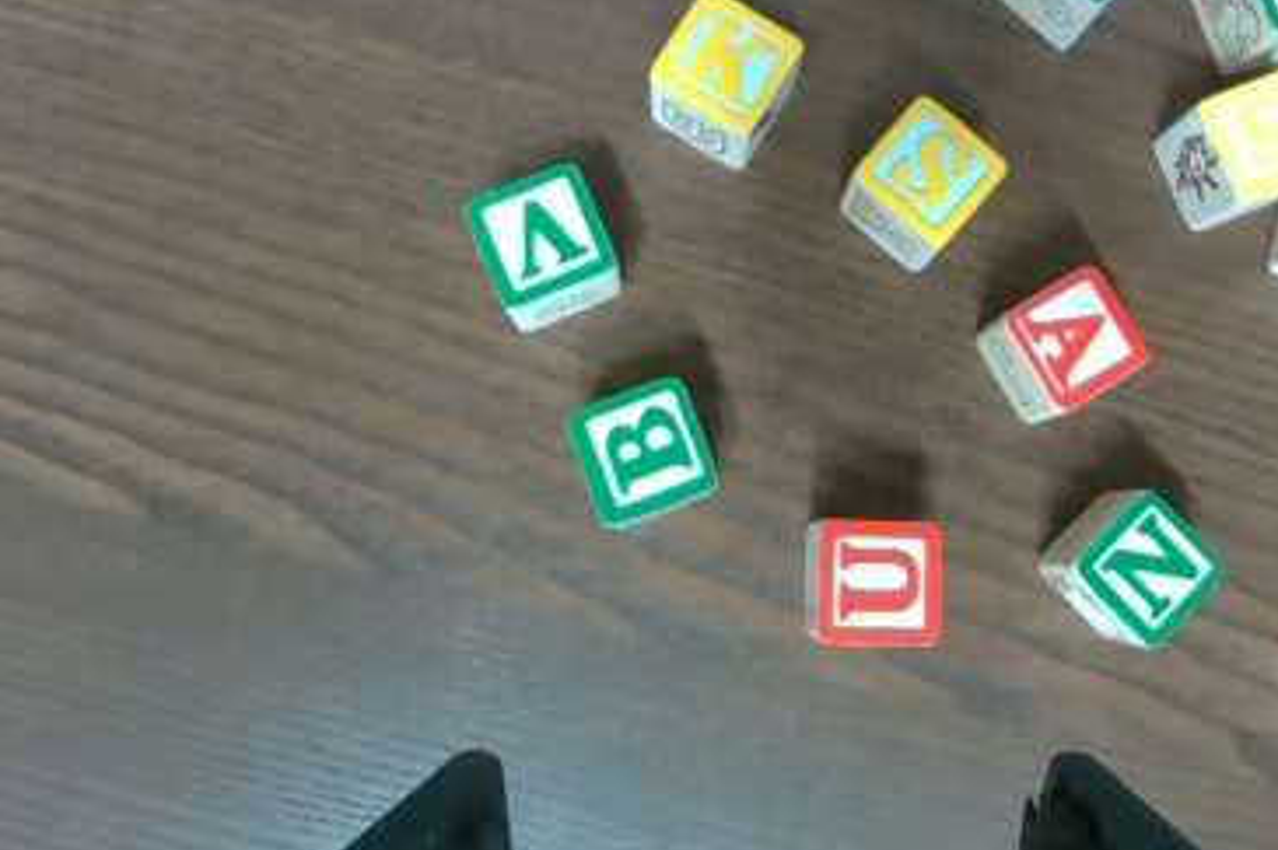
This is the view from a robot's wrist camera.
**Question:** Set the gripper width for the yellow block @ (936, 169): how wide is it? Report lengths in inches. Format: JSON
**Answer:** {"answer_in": 1.2}

